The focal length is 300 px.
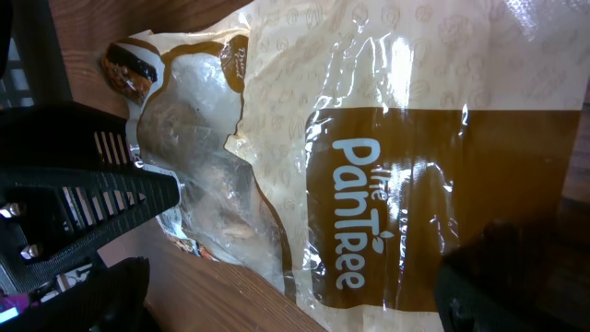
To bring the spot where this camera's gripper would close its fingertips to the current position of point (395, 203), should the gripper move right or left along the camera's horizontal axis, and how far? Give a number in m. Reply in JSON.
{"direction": "right", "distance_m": 0.032}

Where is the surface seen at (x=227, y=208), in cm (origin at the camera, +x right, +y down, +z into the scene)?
(-2.9, 2.0, 13.5)

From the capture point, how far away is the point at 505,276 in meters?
0.086

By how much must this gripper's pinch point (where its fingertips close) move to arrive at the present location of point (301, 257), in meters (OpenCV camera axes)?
(0.004, 0.000, 0.017)

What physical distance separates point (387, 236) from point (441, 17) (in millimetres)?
64

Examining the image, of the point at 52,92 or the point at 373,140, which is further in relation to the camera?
the point at 52,92

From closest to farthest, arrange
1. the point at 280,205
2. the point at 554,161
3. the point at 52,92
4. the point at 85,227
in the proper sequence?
the point at 554,161 < the point at 280,205 < the point at 85,227 < the point at 52,92

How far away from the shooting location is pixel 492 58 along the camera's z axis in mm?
72

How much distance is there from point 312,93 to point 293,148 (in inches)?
0.77

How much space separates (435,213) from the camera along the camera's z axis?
8.8cm

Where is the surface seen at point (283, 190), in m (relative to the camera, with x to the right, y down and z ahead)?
(-0.003, 0.009, 0.108)

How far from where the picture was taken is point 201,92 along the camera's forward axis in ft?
0.443

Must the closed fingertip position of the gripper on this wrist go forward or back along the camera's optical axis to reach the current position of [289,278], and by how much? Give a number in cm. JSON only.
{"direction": "forward", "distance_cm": 2.4}

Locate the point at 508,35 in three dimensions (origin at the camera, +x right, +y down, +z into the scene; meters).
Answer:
(0.051, -0.030, 0.069)

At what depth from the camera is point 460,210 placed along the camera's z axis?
85 millimetres

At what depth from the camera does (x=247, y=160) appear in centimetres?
11.9

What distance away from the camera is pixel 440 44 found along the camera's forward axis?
0.076 m

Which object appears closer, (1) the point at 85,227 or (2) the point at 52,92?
(1) the point at 85,227

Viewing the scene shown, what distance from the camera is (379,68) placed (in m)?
0.084

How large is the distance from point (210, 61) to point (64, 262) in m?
0.119

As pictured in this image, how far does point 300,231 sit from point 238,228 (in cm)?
3.7

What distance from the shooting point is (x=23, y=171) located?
131mm

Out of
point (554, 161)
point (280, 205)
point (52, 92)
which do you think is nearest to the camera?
point (554, 161)

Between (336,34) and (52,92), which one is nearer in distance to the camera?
(336,34)

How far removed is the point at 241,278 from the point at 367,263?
0.130 meters

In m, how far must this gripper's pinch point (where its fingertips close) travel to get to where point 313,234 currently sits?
0.017
